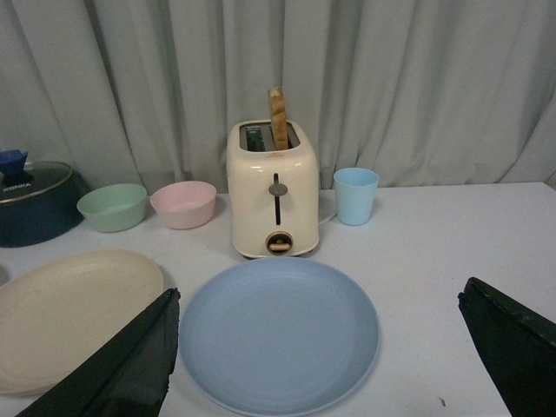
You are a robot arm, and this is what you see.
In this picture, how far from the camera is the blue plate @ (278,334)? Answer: 40.5 cm
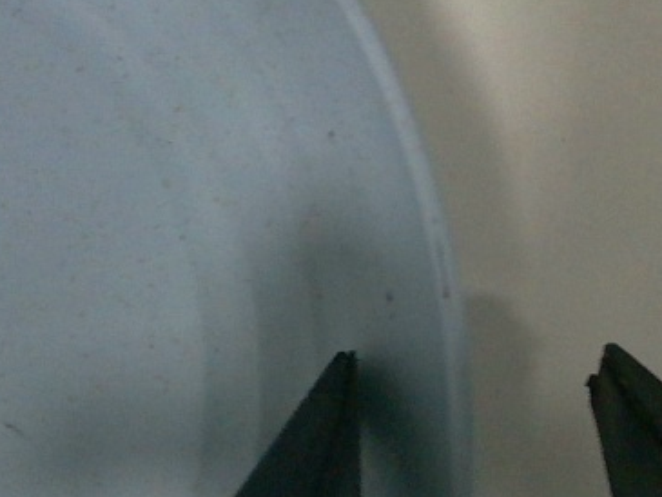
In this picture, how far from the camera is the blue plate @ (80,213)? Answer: 11.2 cm
